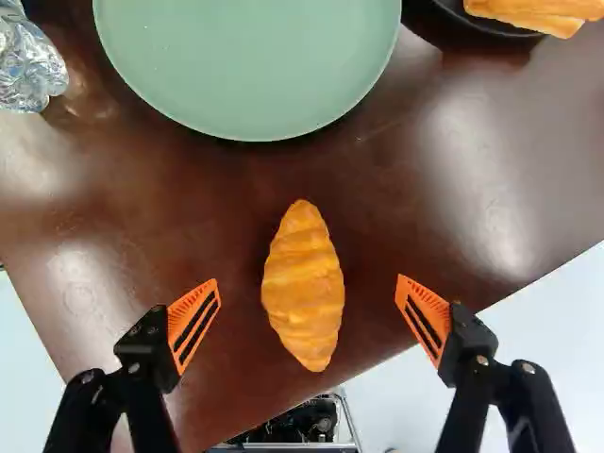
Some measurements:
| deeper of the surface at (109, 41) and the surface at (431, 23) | surface at (431, 23) |
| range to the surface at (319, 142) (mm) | 206 |
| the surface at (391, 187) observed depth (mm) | 214 |
